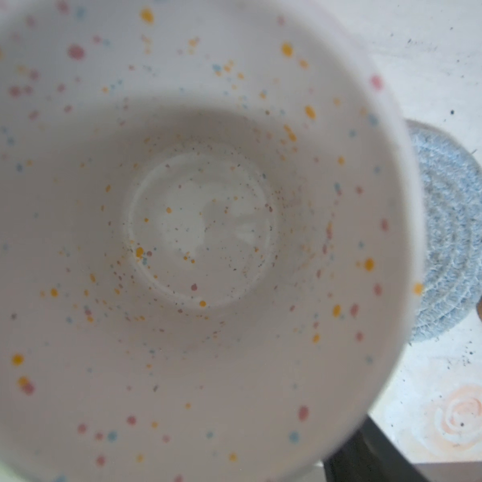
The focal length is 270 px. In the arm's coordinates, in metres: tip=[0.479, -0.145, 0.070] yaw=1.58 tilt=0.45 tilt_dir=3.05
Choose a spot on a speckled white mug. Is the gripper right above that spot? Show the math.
Speckled white mug: pixel (154, 218)
Spot straight below the gripper: (226, 329)
Gap right in the picture: about -0.036 m
Gap up in the picture: about 0.057 m
Picture right, in the arm's axes = (cos(yaw), sin(yaw)) = (cos(1.58), sin(1.58)) = (-0.009, 1.000)
Picture up, in the arm's axes = (-sin(yaw), cos(yaw)) = (-1.000, -0.009)
Move = gap right * picture right + gap up * picture up = -0.036 * (-0.009, 1.000) + 0.057 * (-1.000, -0.009) = (-0.057, -0.037) m
New position = tip + move = (0.479, -0.145) + (-0.057, -0.037) = (0.422, -0.182) m
Distance to move = sqrt((-0.057)^2 + (-0.037)^2) = 0.068 m
Lined up (within 0.02 m)? 0.068 >= 0.02, so no
